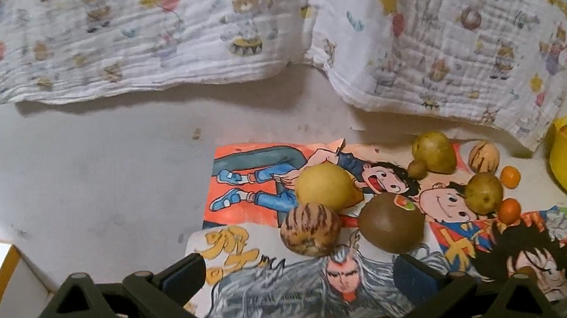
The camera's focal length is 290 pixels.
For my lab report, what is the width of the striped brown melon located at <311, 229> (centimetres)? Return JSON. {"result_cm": 5.1}
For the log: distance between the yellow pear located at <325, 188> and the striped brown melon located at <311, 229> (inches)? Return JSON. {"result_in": 1.9}
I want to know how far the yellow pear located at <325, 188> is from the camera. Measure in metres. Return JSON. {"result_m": 0.274}
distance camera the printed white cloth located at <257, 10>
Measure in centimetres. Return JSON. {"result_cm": 26.3}
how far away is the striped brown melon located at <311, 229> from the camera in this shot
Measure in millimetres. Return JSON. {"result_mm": 242}
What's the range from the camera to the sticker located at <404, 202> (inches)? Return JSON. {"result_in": 10.3}
